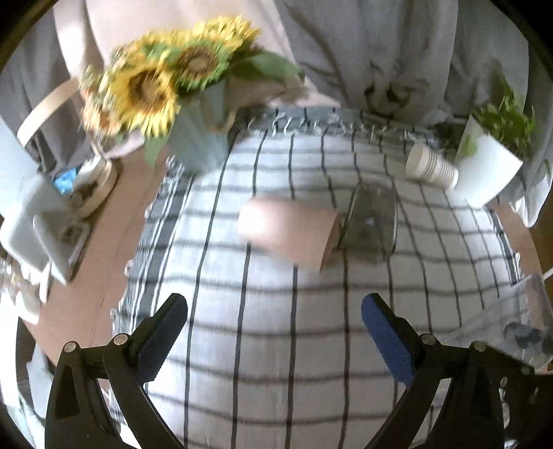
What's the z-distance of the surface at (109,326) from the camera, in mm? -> Approx. 223 millimetres
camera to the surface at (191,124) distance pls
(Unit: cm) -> Approx. 25.5 centimetres
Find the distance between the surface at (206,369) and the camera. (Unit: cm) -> Approx. 19.4 centimetres
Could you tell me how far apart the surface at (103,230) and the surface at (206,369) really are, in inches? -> Approx. 13.0 inches
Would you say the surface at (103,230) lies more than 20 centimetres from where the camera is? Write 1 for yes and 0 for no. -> 1
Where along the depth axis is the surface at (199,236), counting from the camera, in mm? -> Approx. 286 millimetres
